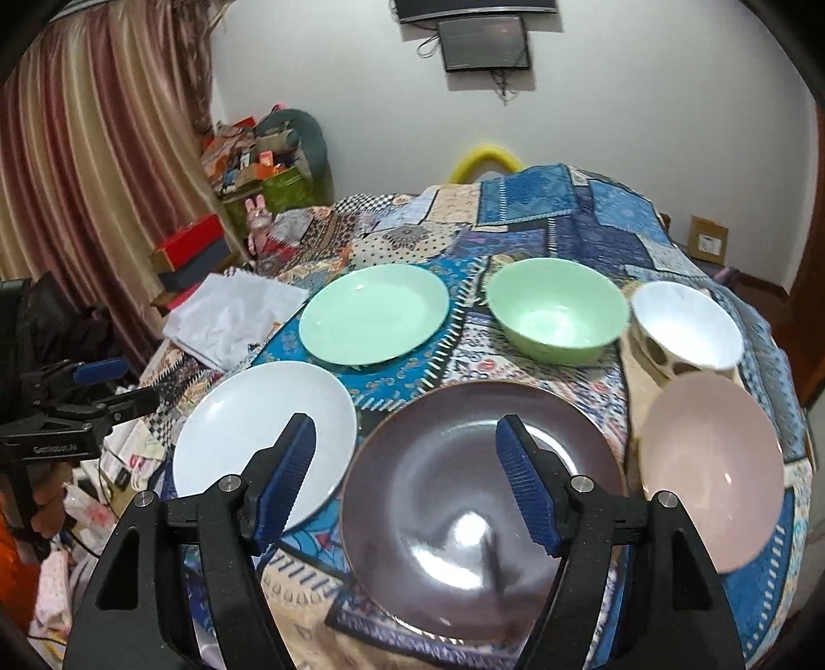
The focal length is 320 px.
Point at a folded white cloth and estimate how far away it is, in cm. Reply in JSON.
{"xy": [232, 314], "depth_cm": 73.6}
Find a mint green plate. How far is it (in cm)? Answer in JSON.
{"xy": [373, 312], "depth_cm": 39.6}
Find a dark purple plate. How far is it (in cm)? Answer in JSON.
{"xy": [479, 505], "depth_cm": 19.4}
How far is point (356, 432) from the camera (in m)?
0.253
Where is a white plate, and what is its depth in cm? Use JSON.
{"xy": [263, 422], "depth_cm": 28.5}
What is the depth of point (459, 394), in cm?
24.7
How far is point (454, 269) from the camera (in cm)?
40.9
